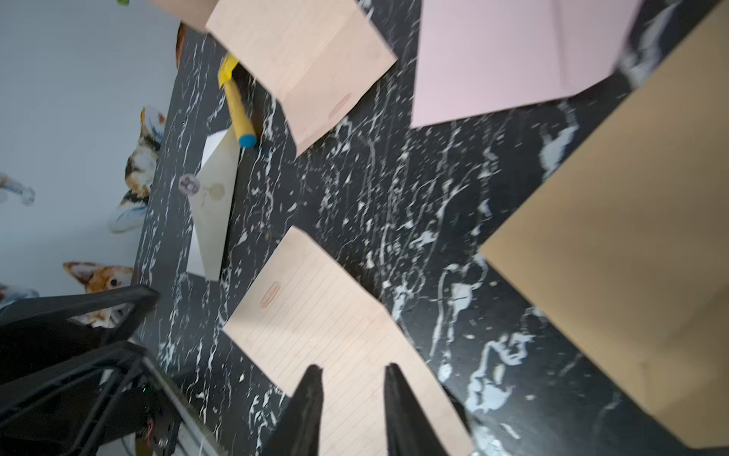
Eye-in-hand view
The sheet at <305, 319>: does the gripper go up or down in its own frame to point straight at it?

down

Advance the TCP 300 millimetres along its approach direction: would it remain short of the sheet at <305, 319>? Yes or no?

no

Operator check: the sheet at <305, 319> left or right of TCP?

left

